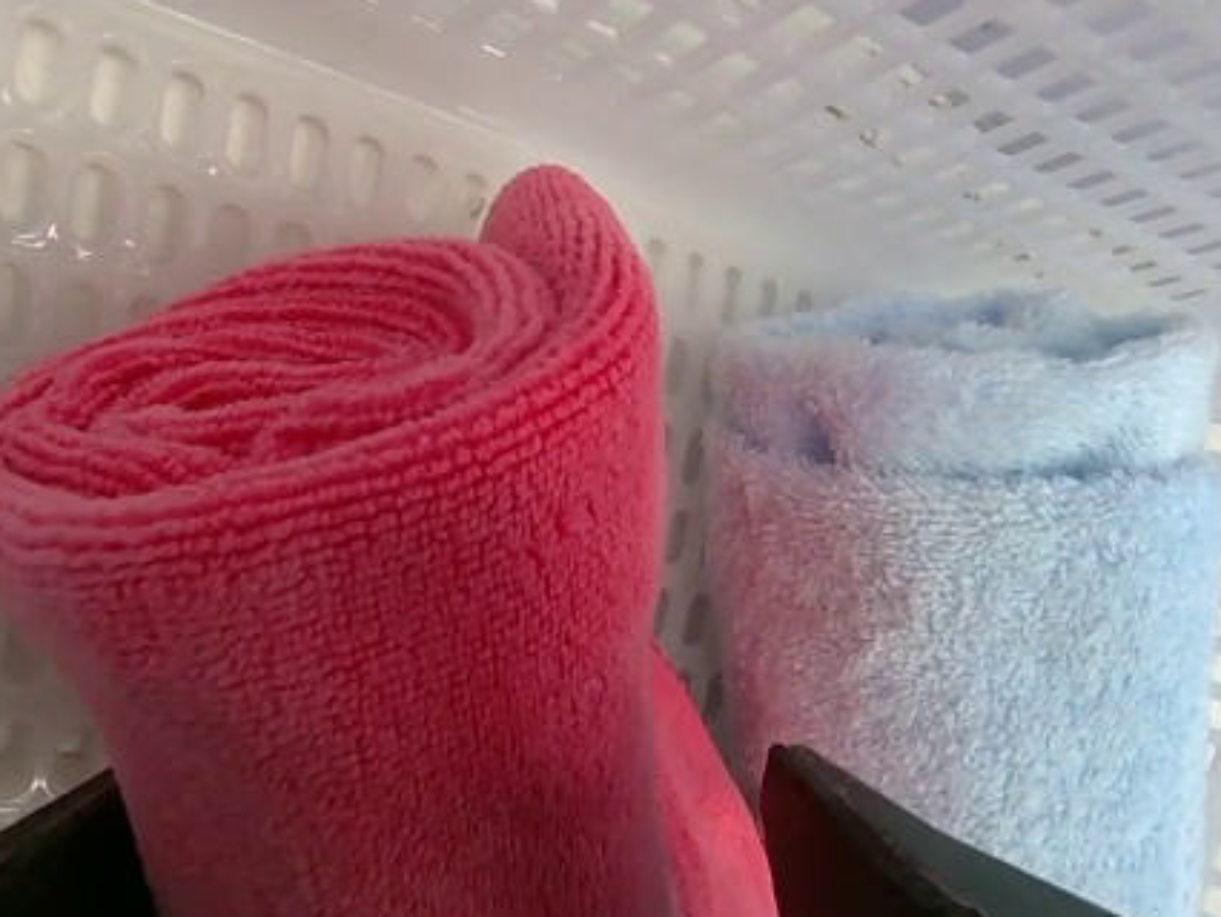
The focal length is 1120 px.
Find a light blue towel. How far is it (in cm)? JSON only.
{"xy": [975, 623], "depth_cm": 17.6}
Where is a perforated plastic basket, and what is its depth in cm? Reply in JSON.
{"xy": [30, 164], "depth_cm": 14.5}
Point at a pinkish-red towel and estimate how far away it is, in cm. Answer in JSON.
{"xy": [374, 737], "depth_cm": 9.3}
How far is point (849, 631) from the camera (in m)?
0.184
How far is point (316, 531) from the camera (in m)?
0.084
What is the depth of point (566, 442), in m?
0.089
